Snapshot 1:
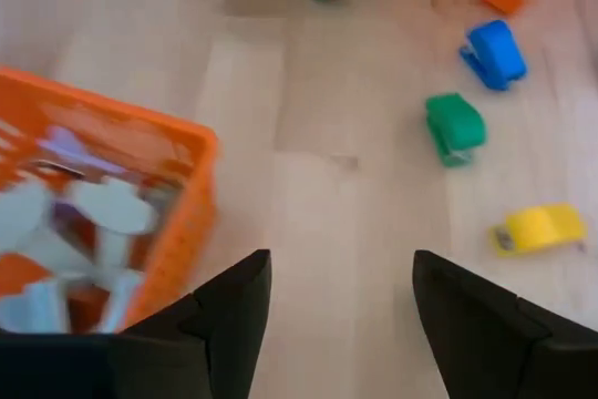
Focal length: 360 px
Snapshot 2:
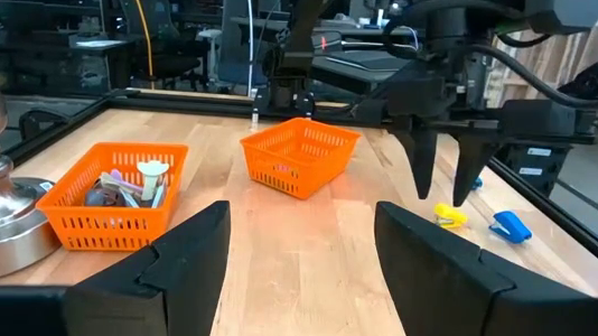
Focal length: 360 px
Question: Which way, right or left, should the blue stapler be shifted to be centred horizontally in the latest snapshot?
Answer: left

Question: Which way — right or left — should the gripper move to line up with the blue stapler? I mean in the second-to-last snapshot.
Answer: right

